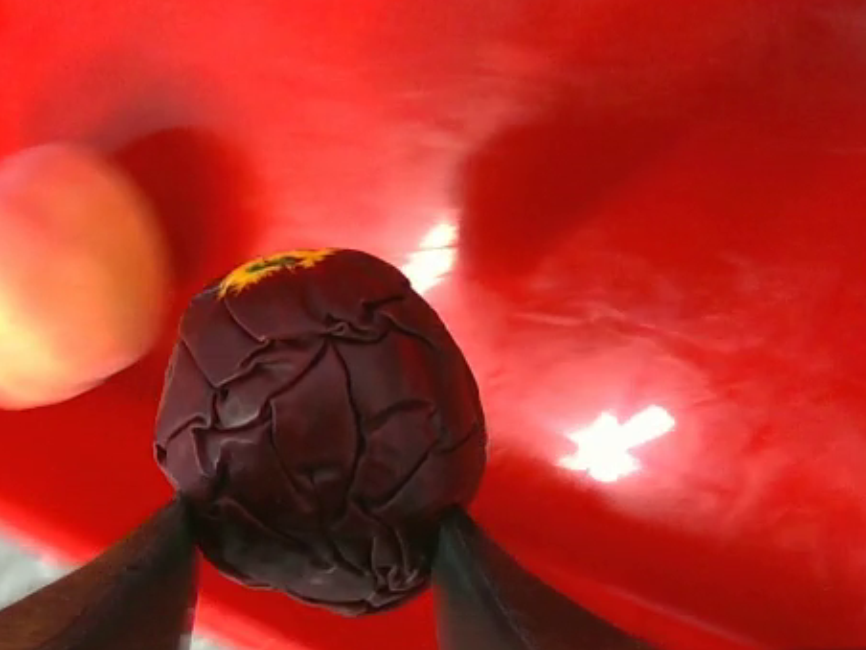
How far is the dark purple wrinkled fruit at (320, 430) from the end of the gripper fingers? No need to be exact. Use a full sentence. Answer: The dark purple wrinkled fruit at (320, 430) is located 0.03m from the end effector's fingertips.
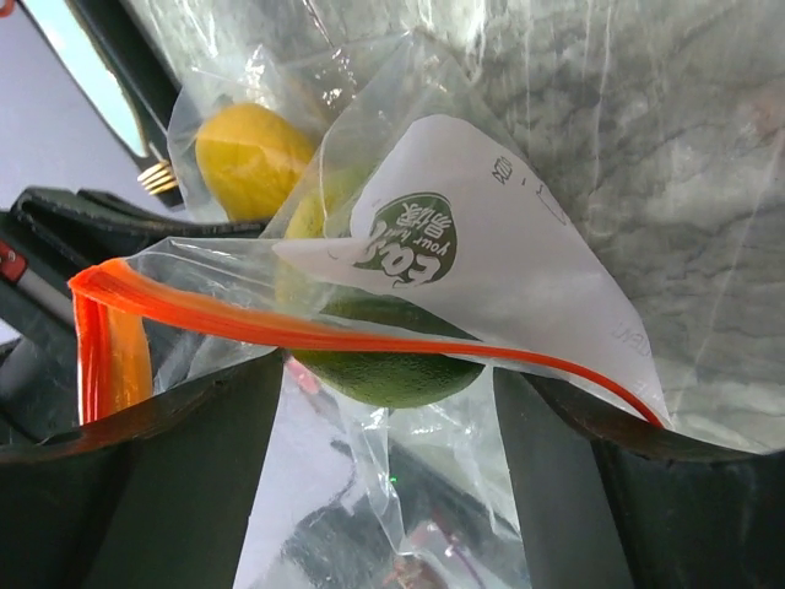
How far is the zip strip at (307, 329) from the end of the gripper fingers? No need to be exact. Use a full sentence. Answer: The zip strip at (307, 329) is located 0.05m from the end effector's fingertips.
